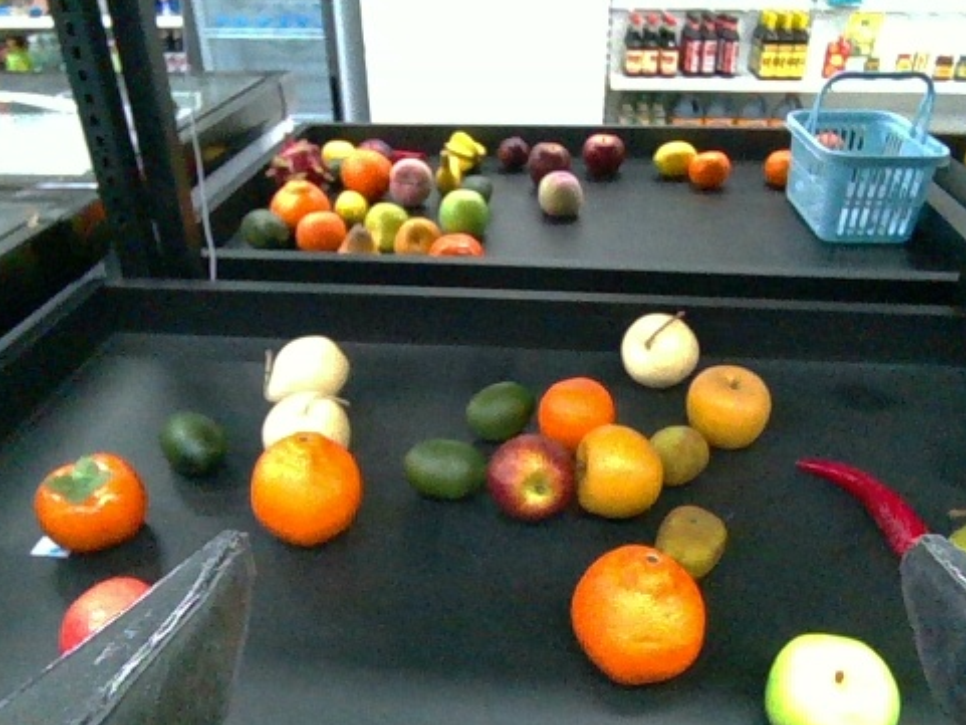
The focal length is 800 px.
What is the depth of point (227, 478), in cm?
80.6
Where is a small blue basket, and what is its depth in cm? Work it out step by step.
Location: (860, 189)
Edge pixels: (792, 157), (948, 157)
Apparent size = 948 − 792 = 156 px
Physical size ≈ 28.7 cm
Depth = focal length × physical size ÷ apparent size = 800 × 28.7 ÷ 156 = 147.2 cm
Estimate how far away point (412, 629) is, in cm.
64.0
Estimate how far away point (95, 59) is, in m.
0.89
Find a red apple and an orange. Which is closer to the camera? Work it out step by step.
Red apple: pixel (531, 466), depth ≈ 72.2 cm
Orange: pixel (637, 611), depth ≈ 56.1 cm
Compare the depths: 56.1 < 72.2
Closer: orange
